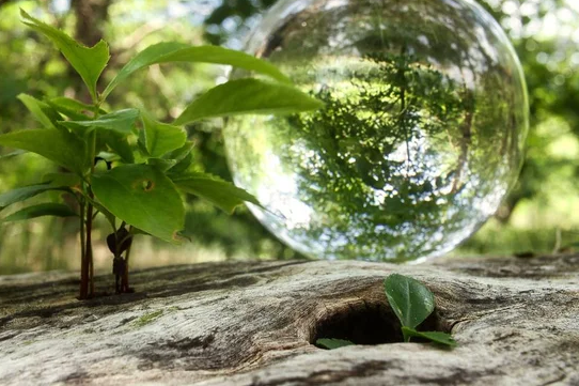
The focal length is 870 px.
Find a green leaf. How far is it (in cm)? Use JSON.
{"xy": [194, 57], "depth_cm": 22.8}
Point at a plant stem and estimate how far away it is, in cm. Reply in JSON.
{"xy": [90, 247], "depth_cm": 24.8}
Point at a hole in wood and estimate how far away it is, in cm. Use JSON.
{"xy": [369, 325], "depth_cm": 22.7}
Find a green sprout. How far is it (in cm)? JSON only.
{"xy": [406, 312], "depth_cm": 20.8}
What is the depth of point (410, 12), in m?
0.31
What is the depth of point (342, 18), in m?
0.32
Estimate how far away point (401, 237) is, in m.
0.32
